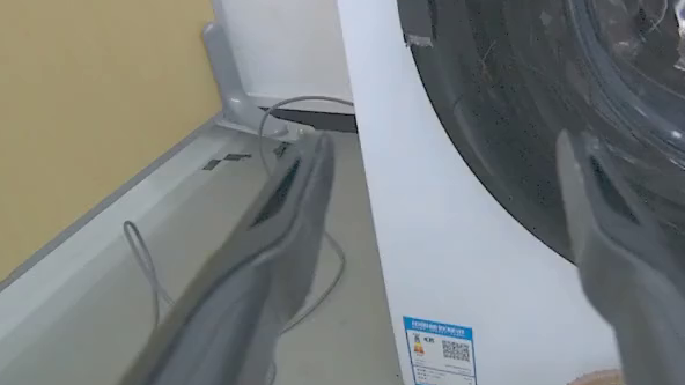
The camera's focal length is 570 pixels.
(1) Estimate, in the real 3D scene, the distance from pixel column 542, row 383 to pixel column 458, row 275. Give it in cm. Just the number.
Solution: 14.9
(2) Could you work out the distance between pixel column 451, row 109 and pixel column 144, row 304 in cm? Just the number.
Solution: 66.0
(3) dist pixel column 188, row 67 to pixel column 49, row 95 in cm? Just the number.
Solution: 26.1
